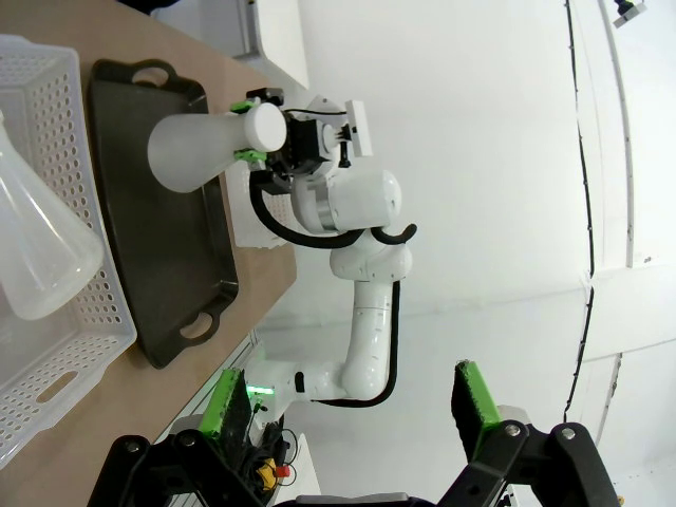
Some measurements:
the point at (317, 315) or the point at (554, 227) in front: The point at (554, 227)
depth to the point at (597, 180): 4.6 feet
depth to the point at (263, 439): 3.5 feet
